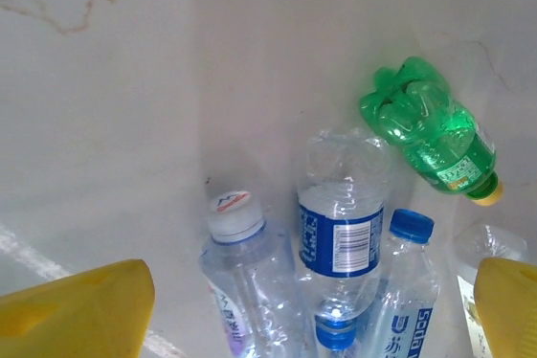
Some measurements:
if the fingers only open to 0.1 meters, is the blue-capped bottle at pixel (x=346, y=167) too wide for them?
nope
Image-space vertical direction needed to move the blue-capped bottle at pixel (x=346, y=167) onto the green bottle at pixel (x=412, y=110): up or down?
up
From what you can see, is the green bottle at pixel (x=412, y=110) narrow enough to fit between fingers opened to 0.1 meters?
yep
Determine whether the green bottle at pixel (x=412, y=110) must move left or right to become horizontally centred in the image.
left
